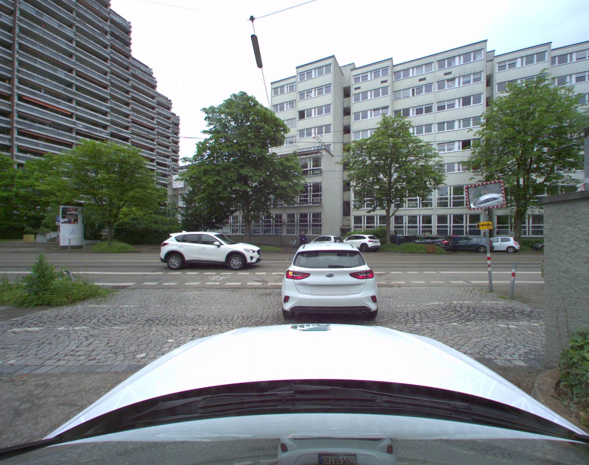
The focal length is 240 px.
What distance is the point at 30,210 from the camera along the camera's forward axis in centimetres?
3614

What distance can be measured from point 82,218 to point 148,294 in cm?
2338

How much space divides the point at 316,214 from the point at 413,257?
19331 millimetres

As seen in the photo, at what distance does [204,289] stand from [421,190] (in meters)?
19.0

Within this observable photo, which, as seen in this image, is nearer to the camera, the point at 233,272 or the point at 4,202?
the point at 233,272

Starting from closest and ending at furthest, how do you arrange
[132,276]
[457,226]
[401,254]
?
[132,276]
[401,254]
[457,226]

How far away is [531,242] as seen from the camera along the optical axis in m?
26.8

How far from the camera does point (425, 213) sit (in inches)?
1258

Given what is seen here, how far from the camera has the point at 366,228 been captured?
34091mm

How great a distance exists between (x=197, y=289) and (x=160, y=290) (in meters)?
1.06

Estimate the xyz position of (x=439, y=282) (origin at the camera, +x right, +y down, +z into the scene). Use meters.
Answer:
(5.02, 1.69, 8.12)

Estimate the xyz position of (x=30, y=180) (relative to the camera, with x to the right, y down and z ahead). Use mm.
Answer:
(-34895, -6805, 34074)

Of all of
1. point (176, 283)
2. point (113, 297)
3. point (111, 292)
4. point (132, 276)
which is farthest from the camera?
point (132, 276)

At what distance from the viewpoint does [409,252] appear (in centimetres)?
2038

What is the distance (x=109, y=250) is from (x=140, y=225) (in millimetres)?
8802

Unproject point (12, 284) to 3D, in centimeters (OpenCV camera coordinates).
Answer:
(-768, 139, 705)

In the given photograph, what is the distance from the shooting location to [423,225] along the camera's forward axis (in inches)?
1264

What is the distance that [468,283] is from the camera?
7983 millimetres

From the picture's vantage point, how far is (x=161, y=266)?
1107cm

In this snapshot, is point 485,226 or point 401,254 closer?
point 485,226

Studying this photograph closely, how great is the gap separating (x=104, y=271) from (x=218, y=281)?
5.68 meters

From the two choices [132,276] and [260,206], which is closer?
[132,276]

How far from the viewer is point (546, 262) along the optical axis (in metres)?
2.64
